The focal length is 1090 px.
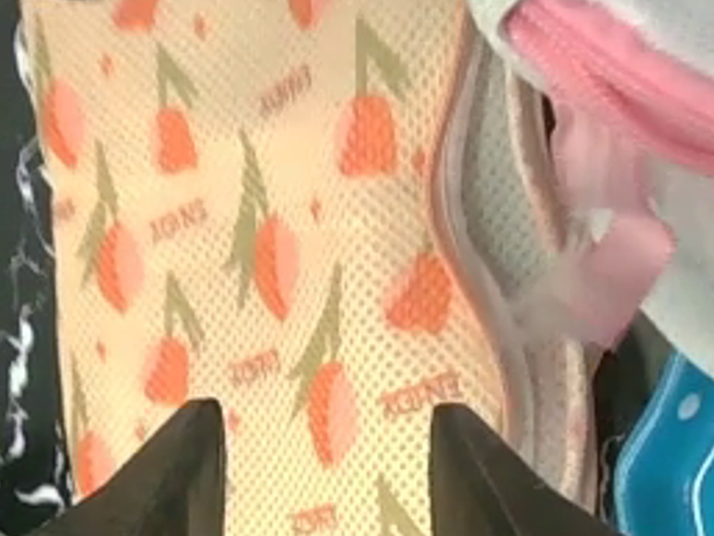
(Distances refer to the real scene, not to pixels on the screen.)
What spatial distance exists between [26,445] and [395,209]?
0.673 feet

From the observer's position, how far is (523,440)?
10.91 inches

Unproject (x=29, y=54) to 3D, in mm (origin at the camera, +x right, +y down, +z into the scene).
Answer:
(-112, -73, 370)

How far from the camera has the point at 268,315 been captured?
1.051 ft

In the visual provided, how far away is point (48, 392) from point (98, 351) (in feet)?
0.20

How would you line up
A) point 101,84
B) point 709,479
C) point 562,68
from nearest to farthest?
point 562,68 < point 709,479 < point 101,84

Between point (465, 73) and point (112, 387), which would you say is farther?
point (112, 387)

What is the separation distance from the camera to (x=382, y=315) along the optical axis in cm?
28.5

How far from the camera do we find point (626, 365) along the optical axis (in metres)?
0.29

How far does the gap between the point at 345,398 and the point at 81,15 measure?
0.16m

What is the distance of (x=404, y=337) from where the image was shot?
28.3 centimetres

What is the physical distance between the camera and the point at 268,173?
1.032 ft

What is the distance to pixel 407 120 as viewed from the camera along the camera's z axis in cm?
28.3

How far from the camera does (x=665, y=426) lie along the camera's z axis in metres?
0.27

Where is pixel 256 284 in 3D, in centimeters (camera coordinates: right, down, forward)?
(-3.0, 0.5, 32.2)

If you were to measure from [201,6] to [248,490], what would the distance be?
0.15m

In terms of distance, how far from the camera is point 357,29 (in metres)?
0.29

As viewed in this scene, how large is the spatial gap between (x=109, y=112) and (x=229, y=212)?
0.06 m

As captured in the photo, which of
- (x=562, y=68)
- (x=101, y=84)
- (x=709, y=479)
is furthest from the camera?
(x=101, y=84)

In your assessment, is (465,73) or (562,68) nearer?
(562,68)

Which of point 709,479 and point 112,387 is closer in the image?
point 709,479

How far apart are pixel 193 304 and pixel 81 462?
7.7 cm

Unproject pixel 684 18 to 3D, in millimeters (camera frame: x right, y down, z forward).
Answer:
(34, -26, 112)
